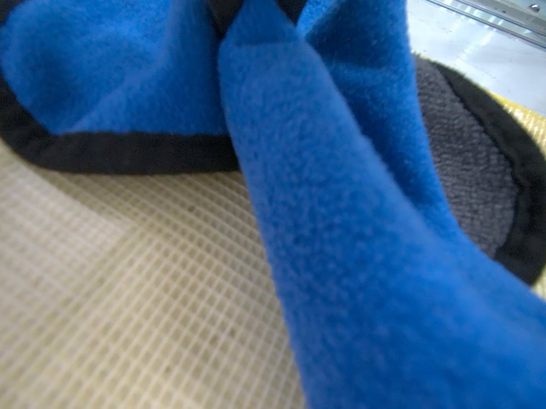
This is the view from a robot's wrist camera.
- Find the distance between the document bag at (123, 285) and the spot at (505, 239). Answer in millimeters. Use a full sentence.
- A string stretched from the document bag at (123, 285) to the spot at (505, 239) would measure 111 millimeters.
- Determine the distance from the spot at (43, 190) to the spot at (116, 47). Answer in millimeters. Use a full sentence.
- The 3D distance between the spot at (43, 190) and the spot at (116, 47) comes to 50 millimeters.
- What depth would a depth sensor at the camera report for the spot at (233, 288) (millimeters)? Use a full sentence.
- The spot at (233, 288) appears at a camera distance of 61 millimeters.
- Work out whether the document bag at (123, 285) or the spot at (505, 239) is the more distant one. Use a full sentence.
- Checking the document bag at (123, 285) against the spot at (505, 239), the farther from the camera turns out to be the spot at (505, 239).
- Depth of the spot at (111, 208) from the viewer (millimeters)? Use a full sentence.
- The spot at (111, 208) appears at a camera distance of 60 millimeters.
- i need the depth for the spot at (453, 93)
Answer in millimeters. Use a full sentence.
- The spot at (453, 93) appears at a camera distance of 87 millimeters.
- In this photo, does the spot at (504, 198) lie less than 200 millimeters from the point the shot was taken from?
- Yes.
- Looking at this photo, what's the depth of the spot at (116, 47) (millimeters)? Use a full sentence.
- Judging by eye, the spot at (116, 47) is 75 millimeters from the camera.
